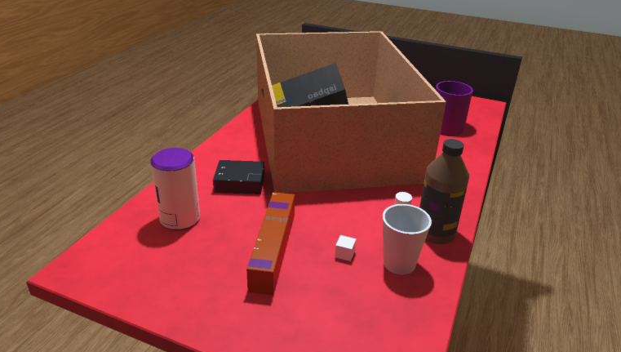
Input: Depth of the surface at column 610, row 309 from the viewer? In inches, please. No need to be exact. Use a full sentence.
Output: Seen from the camera, the surface at column 610, row 309 lies at a depth of 71 in.
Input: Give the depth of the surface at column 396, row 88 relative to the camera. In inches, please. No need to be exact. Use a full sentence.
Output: In this image, the depth of the surface at column 396, row 88 is roughly 44 in.
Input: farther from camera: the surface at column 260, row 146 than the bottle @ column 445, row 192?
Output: Yep.
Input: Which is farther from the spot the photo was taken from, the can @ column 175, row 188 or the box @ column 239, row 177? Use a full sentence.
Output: From the camera's viewpoint, the farther of the can @ column 175, row 188 and the box @ column 239, row 177 is the box.
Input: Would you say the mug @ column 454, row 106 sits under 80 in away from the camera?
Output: Yep.
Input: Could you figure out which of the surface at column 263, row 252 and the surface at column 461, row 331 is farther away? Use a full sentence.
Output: Given the surface at column 263, row 252 and the surface at column 461, row 331, the farther one from the lens is the surface at column 461, row 331.
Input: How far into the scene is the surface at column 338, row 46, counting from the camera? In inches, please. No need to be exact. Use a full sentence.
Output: From the viewpoint of this photo, the surface at column 338, row 46 is 47 in away.
